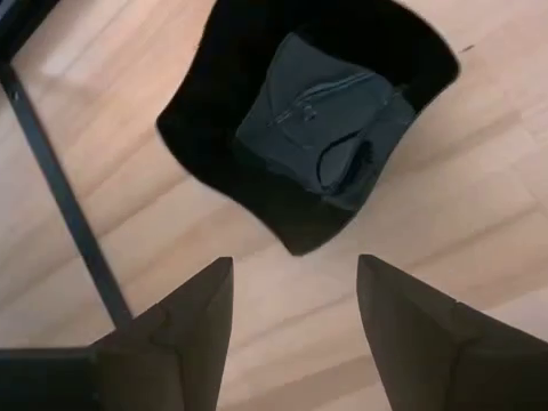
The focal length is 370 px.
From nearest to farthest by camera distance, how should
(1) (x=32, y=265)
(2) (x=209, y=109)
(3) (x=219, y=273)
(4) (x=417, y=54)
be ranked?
(3) (x=219, y=273) → (4) (x=417, y=54) → (2) (x=209, y=109) → (1) (x=32, y=265)

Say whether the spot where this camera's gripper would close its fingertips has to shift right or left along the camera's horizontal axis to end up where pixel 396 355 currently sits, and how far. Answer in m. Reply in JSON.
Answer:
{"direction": "right", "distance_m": 0.020}

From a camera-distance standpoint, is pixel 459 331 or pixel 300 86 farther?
pixel 300 86

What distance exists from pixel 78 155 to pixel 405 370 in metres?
0.21

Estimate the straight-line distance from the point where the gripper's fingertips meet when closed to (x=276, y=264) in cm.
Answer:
6.9

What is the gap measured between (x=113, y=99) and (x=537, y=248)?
0.21 metres

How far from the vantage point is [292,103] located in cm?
16.7

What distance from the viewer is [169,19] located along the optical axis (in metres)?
0.19

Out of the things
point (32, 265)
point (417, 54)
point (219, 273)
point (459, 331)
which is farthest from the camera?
point (32, 265)

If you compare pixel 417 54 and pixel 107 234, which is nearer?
pixel 417 54

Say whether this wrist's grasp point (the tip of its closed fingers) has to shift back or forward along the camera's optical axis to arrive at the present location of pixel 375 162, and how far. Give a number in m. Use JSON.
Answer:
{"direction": "forward", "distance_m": 0.041}

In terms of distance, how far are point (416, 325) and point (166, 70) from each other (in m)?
0.17

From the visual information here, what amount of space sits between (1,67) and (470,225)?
276mm

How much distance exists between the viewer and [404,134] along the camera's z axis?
5.94 inches

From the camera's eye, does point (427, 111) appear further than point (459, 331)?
Yes

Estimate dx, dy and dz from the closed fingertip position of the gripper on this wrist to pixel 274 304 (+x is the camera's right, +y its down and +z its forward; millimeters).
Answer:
(-7, 29, 71)

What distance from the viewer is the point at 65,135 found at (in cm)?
22.1

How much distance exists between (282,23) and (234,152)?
6.0 centimetres

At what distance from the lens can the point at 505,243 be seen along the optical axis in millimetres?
141

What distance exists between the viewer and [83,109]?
213mm

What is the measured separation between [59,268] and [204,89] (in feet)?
0.54

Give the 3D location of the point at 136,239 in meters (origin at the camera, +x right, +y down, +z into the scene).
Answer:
(-0.079, 0.019, 0.208)

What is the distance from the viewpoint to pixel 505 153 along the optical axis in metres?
0.14

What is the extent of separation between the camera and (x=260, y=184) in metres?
0.17

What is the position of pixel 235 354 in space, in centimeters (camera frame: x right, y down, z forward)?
(-2.0, 7.7, 19.1)

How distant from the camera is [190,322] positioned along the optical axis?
0.06m

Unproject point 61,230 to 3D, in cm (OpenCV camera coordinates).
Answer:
(-13.6, 1.6, 23.0)
